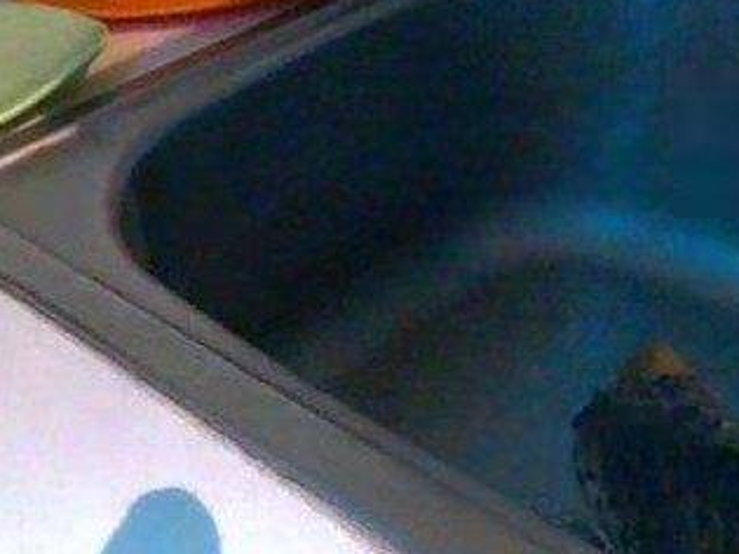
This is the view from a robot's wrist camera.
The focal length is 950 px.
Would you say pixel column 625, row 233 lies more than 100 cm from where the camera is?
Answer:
No
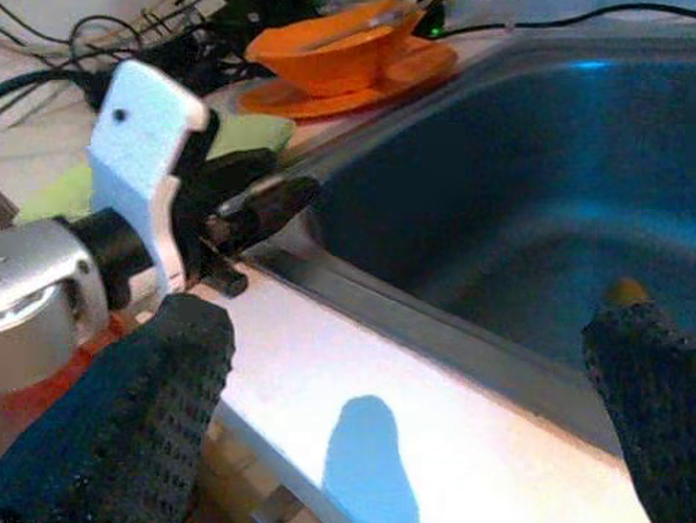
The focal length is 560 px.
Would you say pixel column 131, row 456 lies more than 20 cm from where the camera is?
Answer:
No
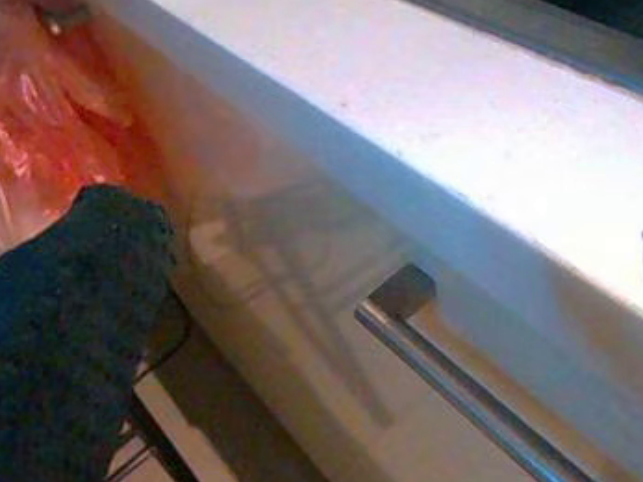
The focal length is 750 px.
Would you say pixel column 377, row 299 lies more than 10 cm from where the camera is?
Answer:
Yes
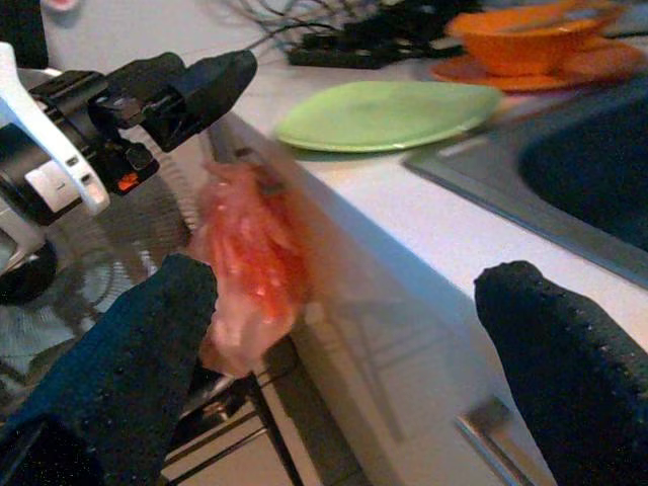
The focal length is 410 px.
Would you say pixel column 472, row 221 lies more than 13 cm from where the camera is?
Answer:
Yes
